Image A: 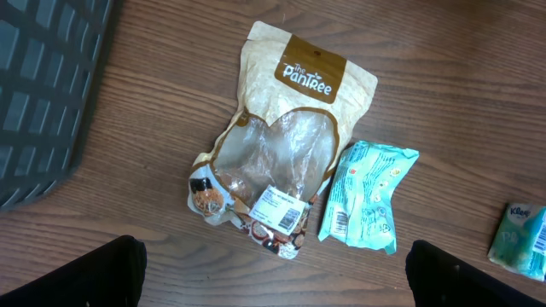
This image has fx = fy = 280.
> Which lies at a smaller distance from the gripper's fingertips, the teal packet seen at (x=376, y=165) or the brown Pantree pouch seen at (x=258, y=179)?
the brown Pantree pouch
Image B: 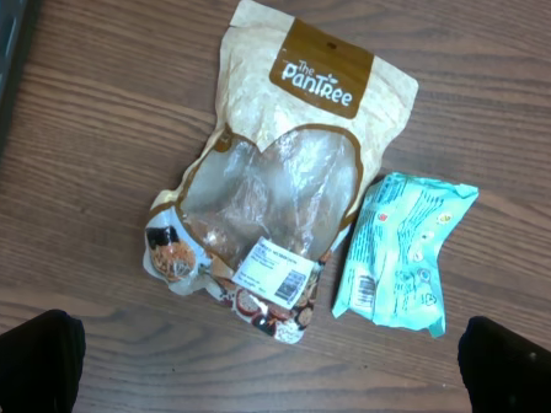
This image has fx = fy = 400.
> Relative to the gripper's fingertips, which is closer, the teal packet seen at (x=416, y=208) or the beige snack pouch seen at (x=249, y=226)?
the beige snack pouch
